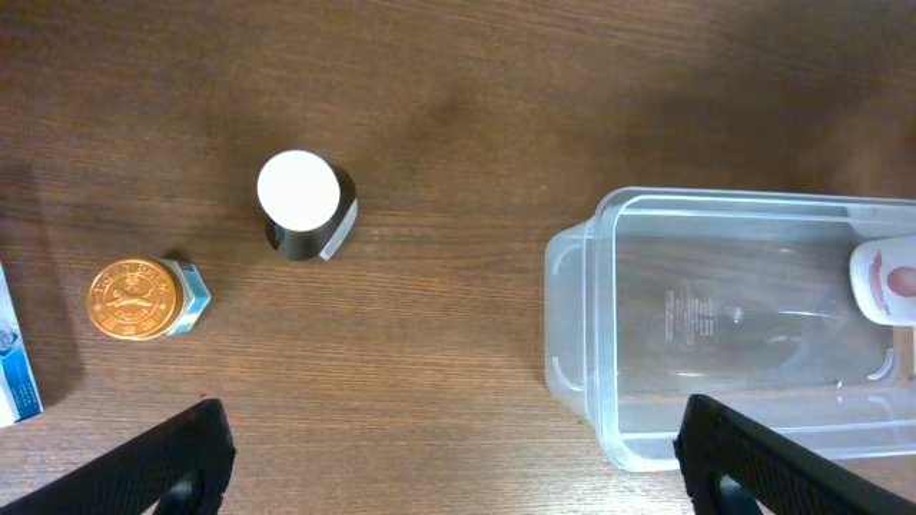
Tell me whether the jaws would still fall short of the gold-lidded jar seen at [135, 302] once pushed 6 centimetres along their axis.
yes

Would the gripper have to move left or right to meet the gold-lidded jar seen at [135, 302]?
left

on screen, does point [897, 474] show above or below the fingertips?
below

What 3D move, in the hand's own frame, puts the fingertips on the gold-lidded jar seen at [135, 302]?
left by 15.2 centimetres, then down by 4.2 centimetres, then forward by 11.4 centimetres

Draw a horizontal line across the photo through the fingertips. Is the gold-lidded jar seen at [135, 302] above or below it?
above

